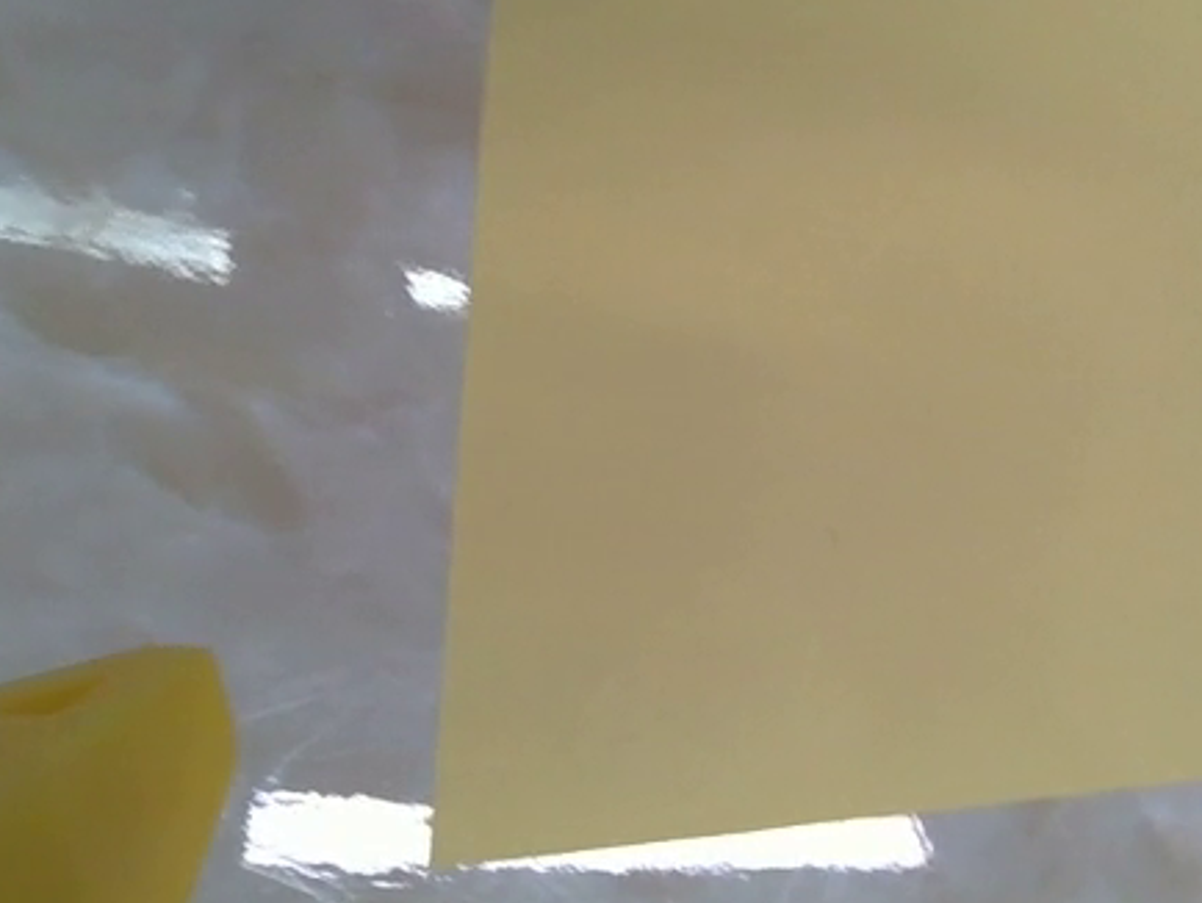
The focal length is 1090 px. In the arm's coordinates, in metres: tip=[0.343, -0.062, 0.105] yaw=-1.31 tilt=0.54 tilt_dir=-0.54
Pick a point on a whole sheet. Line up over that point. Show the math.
Whole sheet: pixel (920, 361)
Going straight down, the gripper lands at: (504, 473)
Offset right in the image ≈ 0.078 m
Offset up in the image ≈ 0.016 m
Image right, in the arm's axes = (cos(yaw), sin(yaw)) = (cos(-1.31), sin(-1.31)) = (0.258, -0.966)
Image up, in the arm's axes = (-sin(yaw), cos(yaw)) = (0.966, 0.258)
Move = offset right × image right + offset up × image up = 0.078 × (0.258, -0.966) + 0.016 × (0.966, 0.258) = (0.036, -0.071) m
Goal = tip + move = (0.343, -0.062) + (0.036, -0.071) = (0.379, -0.133) m
Length of the move = √(0.036² + (-0.071)²) = 0.080 m
Lined up already (within 0.02 m)? 0.080 ≥ 0.02, so no
